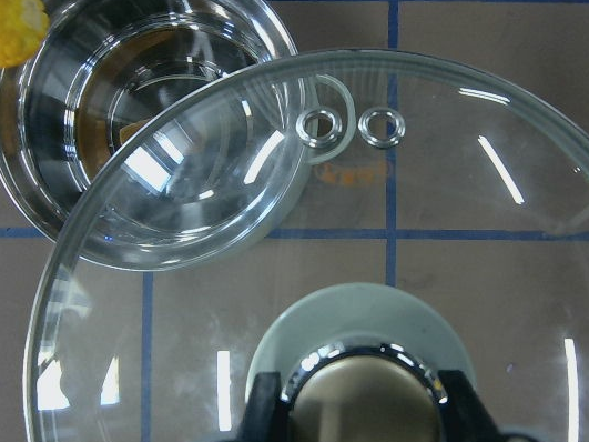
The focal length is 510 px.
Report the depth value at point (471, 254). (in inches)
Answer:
about 19.2 in
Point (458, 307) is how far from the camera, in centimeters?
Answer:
about 47.1 cm
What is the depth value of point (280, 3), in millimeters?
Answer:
about 510 mm
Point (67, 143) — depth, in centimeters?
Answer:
about 44.3 cm
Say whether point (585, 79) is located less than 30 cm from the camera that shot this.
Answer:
no
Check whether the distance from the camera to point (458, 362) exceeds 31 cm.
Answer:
no
